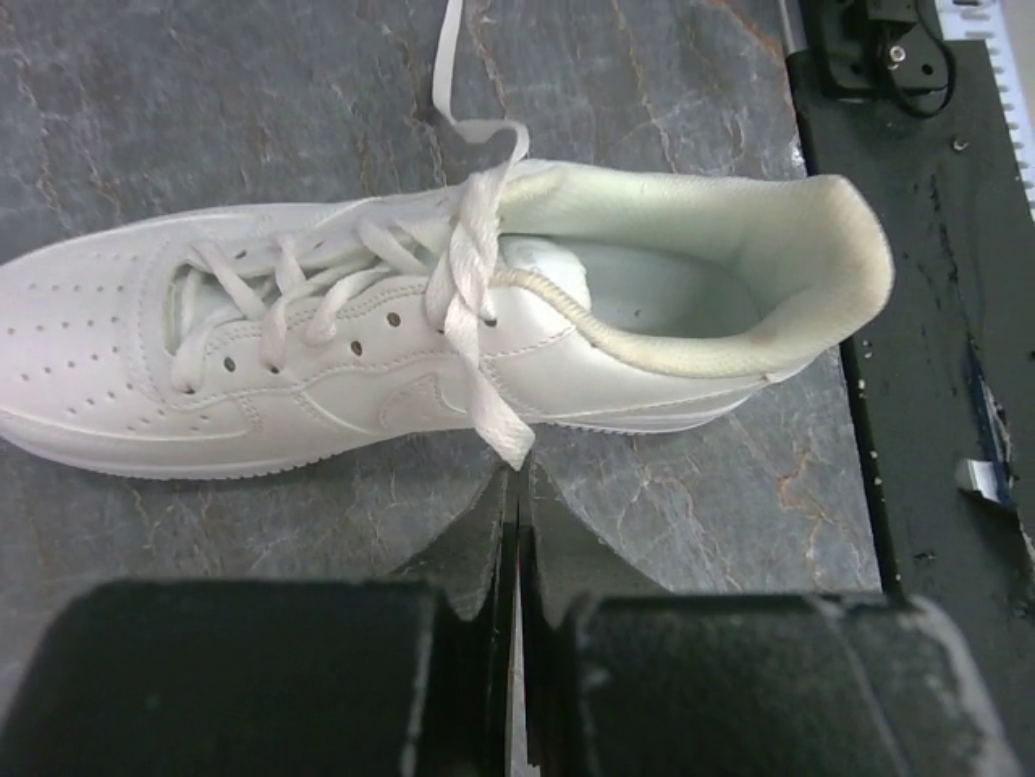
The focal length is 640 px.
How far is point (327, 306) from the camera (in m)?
0.161
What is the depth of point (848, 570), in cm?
27.1
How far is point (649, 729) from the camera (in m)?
0.029
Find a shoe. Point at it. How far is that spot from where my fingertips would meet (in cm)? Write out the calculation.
Where the fingertips would meet: pixel (519, 470), depth: about 14.9 cm
Shoe: pixel (246, 340), depth: about 17.2 cm
Forward = object depth - fingertip depth = 17.2 - 14.9 = 2.3 cm
Right of the fingertips: about -7.5 cm
Down from the fingertips: about -3.2 cm
Straight-line distance = sqrt(forward^2 + right^2 + down^2) = sqrt(2.3^2 + (-7.5)^2 + (-3.2)^2) = 8.5 cm
